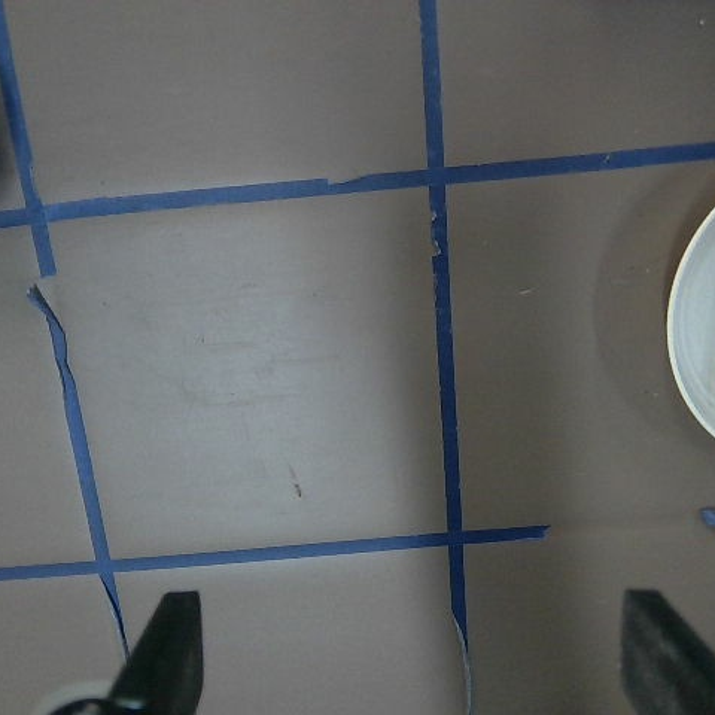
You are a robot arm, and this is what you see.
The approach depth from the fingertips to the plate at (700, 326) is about 27 cm.
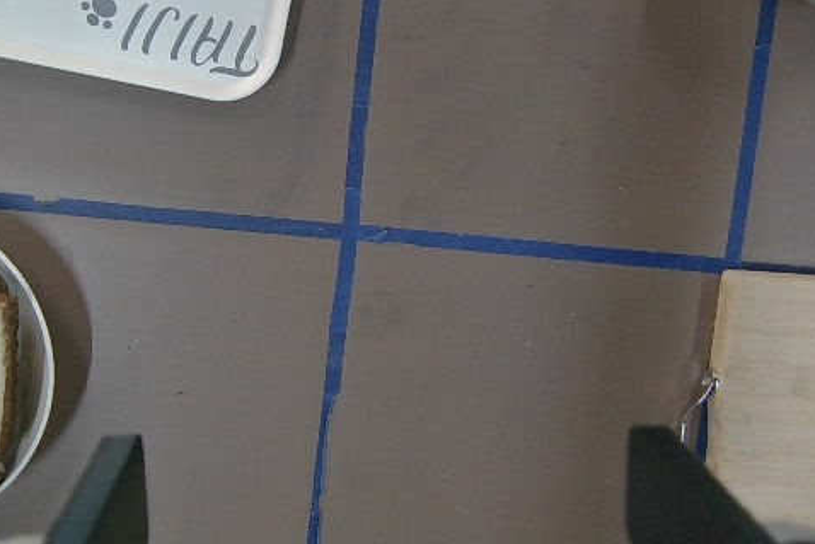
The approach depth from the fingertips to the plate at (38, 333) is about 31 cm.
